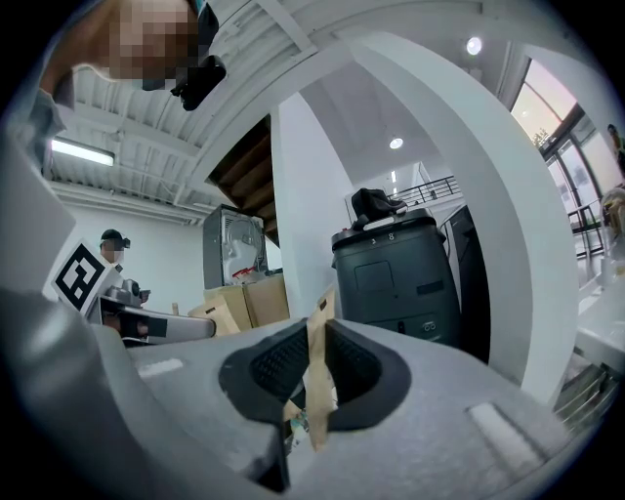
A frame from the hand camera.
Of point (x=324, y=109) and point (x=244, y=342), the one in front from the camera's view is point (x=244, y=342).
From the lens, point (x=389, y=302) is about 56 centimeters away.
Point (x=184, y=275) sits 218 centimeters from the camera.
Between point (x=232, y=261) and point (x=273, y=291), the greater distance from the camera belongs to point (x=232, y=261).
The depth of point (x=436, y=166) is 465 centimeters.
